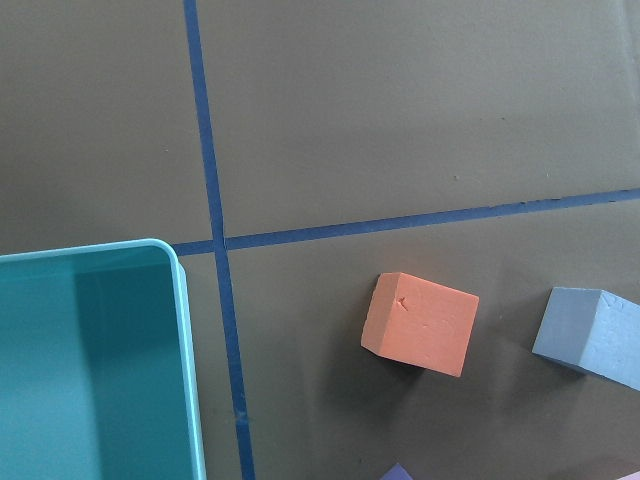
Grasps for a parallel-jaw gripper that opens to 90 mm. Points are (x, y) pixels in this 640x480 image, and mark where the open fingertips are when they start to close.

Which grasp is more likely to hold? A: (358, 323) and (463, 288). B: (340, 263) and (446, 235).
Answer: A

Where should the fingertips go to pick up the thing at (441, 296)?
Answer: [[388, 368], [454, 279]]

